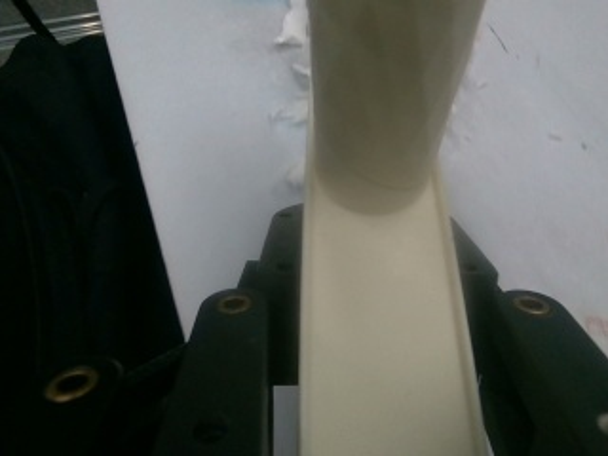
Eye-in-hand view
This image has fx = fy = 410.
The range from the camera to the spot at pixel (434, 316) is 7 cm.
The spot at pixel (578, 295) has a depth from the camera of 16 cm.
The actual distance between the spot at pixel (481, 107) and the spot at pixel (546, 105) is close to 4 cm.
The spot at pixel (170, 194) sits 18 cm from the camera.
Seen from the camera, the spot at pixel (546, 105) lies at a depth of 21 cm.
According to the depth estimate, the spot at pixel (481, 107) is 21 cm from the camera.
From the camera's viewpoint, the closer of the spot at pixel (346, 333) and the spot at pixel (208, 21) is the spot at pixel (346, 333).
